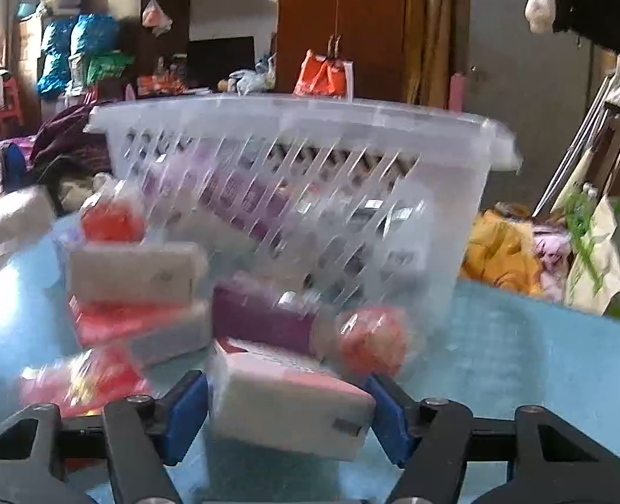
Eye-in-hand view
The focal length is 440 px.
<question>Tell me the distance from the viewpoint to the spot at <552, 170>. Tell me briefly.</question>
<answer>About 231.4cm.</answer>
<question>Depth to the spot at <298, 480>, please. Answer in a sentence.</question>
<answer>It's about 16.1cm away.</answer>
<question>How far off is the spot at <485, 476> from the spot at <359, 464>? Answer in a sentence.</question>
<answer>I get 5.5cm.</answer>
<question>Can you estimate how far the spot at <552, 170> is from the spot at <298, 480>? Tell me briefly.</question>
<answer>About 266.7cm, straight-line.</answer>
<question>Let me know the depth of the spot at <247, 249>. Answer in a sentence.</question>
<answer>Its depth is about 27.0cm.</answer>
